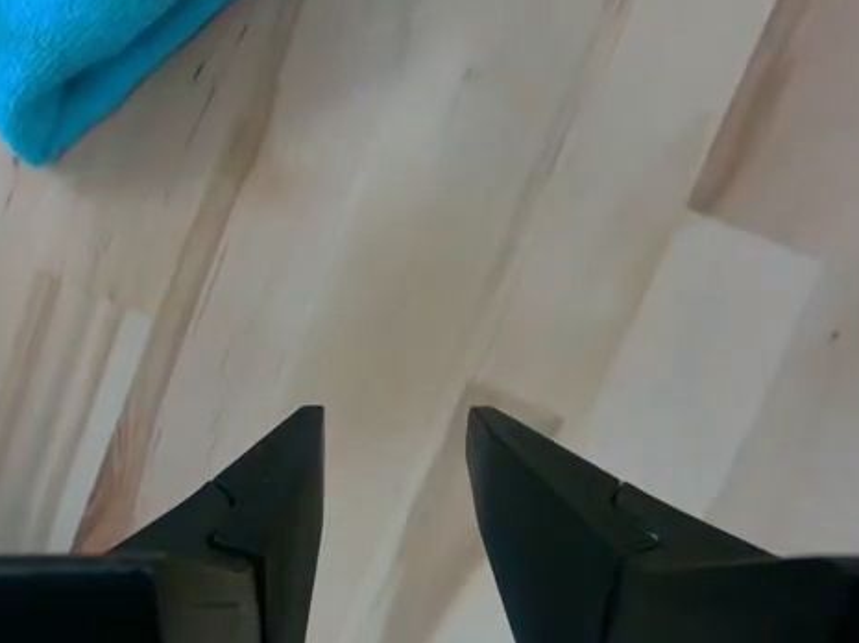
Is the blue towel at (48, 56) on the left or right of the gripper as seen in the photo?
left

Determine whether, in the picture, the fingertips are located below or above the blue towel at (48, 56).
below

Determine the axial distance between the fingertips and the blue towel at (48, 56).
0.069 m

